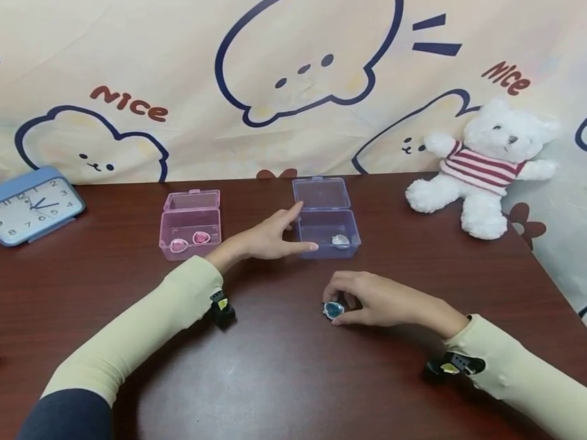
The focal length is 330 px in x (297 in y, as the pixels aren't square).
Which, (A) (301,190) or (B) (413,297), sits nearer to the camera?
(B) (413,297)

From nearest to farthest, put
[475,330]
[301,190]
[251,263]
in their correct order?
[475,330] → [251,263] → [301,190]

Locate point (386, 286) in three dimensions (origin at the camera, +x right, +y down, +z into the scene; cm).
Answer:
(12.5, 10.1, 45.9)

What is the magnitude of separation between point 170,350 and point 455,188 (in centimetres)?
59.4

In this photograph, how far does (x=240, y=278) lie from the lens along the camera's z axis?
0.539m

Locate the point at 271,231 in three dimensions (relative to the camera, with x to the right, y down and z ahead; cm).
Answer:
(-3.3, 1.8, 49.3)

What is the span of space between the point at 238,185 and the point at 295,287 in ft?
0.923

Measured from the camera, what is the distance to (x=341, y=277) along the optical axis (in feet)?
1.624

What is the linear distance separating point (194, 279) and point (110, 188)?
367mm

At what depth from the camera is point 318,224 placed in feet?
2.072

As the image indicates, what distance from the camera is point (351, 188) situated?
0.714 m

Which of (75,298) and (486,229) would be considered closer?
(75,298)

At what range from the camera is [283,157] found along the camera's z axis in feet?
2.169

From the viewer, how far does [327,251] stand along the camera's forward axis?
0.580 meters

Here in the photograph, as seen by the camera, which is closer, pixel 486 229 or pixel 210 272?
pixel 210 272

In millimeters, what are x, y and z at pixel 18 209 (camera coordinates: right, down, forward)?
(-445, -19, 502)

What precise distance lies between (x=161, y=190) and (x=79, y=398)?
17.58 inches

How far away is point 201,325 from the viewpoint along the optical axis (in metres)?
0.477

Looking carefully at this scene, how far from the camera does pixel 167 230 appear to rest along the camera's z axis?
0.569 meters

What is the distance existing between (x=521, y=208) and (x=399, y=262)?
311 millimetres

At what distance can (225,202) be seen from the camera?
2.201 feet

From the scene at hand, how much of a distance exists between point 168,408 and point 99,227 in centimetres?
36.2

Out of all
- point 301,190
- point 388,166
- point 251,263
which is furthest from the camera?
point 388,166
